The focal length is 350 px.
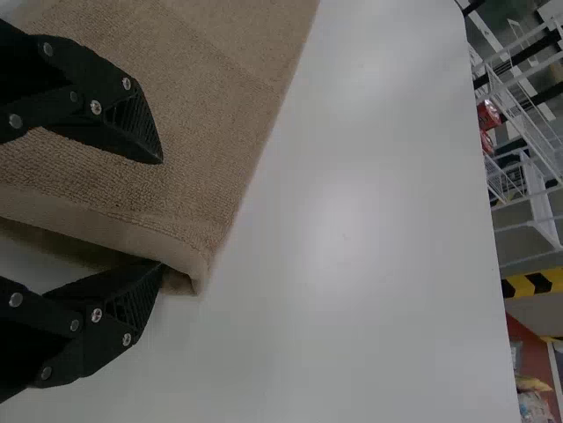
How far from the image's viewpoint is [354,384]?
0.864ft

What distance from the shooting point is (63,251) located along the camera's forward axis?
0.180 metres

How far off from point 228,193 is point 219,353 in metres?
0.106

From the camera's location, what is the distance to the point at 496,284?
464 millimetres

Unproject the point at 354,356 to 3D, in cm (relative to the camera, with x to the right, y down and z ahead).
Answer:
(5.4, 11.7, 27.3)

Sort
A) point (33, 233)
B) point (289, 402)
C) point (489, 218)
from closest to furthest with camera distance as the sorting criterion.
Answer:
point (33, 233)
point (289, 402)
point (489, 218)

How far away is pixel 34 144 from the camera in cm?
18.6

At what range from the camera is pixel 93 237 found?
17.9 centimetres

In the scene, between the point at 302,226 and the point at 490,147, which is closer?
the point at 302,226

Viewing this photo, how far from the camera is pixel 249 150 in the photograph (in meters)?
0.272

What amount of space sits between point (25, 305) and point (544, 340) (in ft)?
10.606

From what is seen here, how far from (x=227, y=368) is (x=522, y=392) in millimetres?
1931

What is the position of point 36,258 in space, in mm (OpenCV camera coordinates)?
(-124, 25, 171)

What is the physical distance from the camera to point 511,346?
182.0 cm

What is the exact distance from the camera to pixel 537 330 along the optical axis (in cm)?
235.8

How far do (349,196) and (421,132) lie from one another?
0.227m

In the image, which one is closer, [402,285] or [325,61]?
[402,285]

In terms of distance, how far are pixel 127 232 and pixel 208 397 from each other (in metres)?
0.105

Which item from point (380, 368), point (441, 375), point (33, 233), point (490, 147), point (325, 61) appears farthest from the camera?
point (490, 147)

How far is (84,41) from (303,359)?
260 millimetres

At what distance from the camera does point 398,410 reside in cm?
28.0

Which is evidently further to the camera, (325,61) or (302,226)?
(325,61)

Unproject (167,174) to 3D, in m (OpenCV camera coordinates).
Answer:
(-0.076, -0.022, 0.224)
